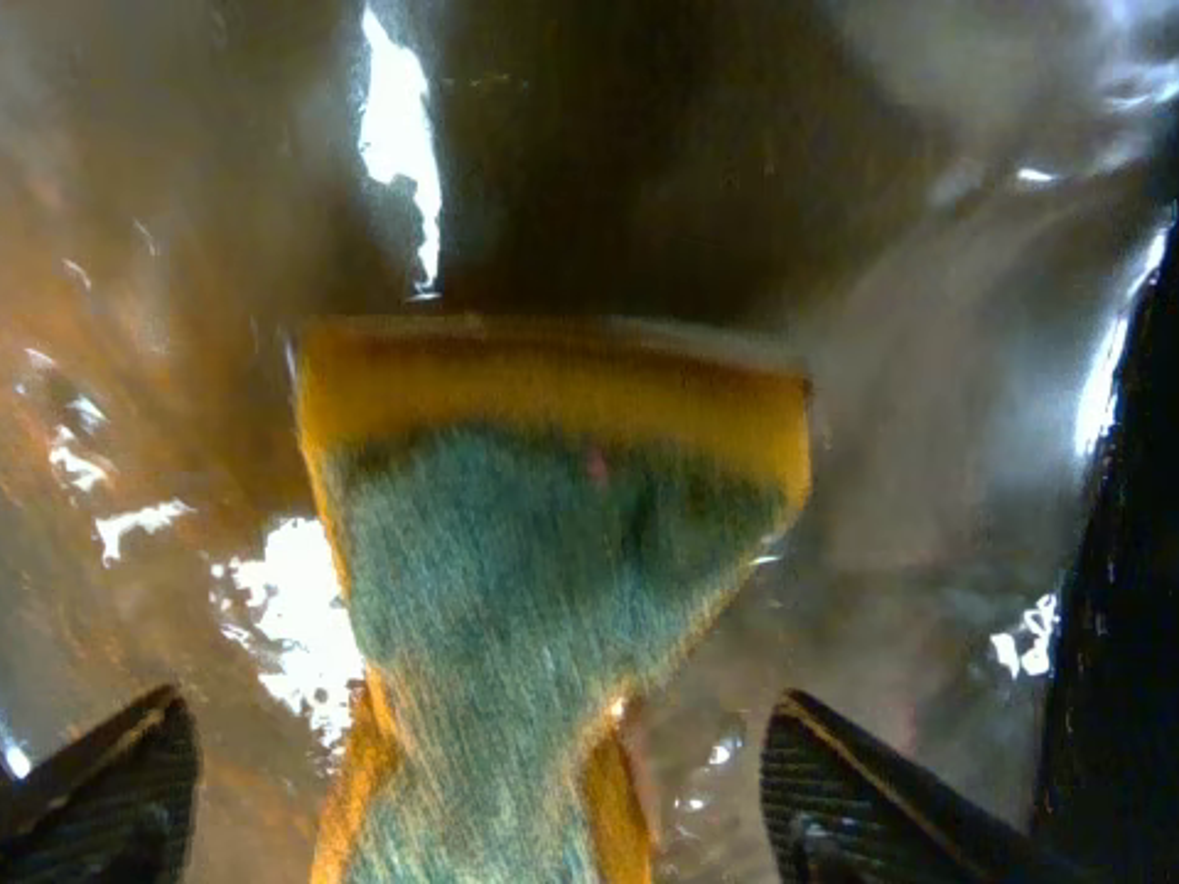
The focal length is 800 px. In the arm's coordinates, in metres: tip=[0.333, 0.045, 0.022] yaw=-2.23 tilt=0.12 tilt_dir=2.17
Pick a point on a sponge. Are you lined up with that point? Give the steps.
Sponge: at (546, 543)
Spot straight below the gripper: (475, 731)
Offset right in the image ~ 0.008 m
Offset up in the image ~ 0.029 m
Image right, in the arm's axes = (cos(yaw), sin(yaw)) = (cos(-2.23), sin(-2.23)) = (-0.612, -0.790)
Image up, in the arm's axes = (-sin(yaw), cos(yaw)) = (0.790, -0.612)
Move = offset right * image right + offset up * image up = 0.008 * (-0.612, -0.790) + 0.029 * (0.790, -0.612) = (0.018, -0.024) m
New position = tip + move = (0.333, 0.045) + (0.018, -0.024) = (0.351, 0.021) m
Distance to move = sqrt(0.018**2 + (-0.024)**2) = 0.030 m
Lined up (within 0.02 m)? 0.030 >= 0.02, so no
